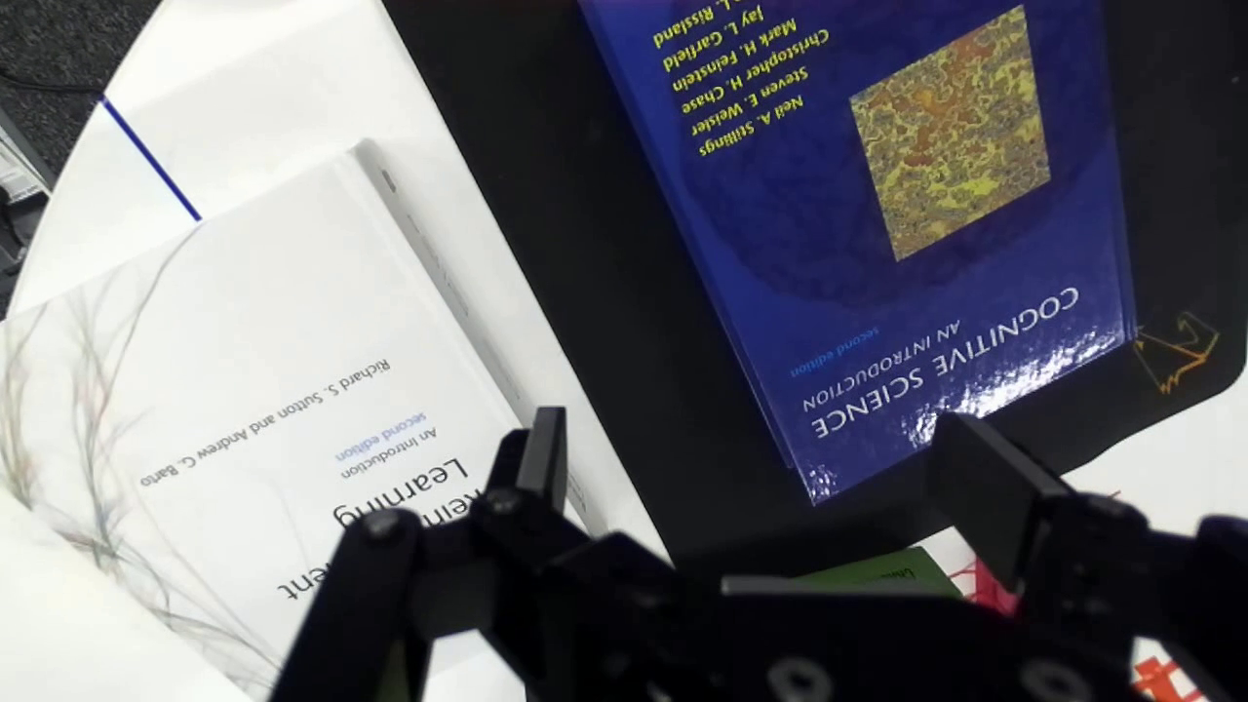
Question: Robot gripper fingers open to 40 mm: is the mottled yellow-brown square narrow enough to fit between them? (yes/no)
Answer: no

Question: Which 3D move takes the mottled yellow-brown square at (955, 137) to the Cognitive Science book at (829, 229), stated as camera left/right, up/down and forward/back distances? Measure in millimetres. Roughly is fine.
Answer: left 49, then down 36, then forward 6

